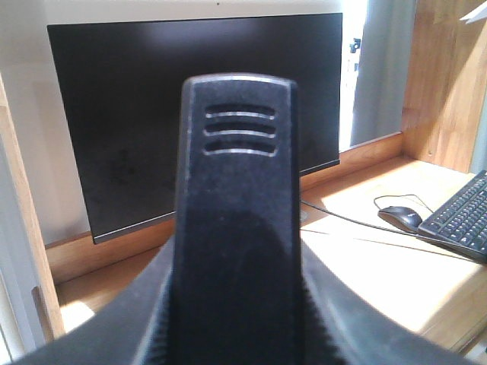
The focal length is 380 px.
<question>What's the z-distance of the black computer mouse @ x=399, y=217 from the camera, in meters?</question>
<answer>0.810 m</answer>
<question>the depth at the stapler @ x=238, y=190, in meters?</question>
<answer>0.103 m</answer>
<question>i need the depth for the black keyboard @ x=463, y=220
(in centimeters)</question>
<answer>77.2 cm</answer>
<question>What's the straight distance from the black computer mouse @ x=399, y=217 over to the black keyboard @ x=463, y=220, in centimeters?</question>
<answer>11.9 cm</answer>
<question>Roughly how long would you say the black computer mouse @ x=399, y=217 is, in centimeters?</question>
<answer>8.3 cm</answer>
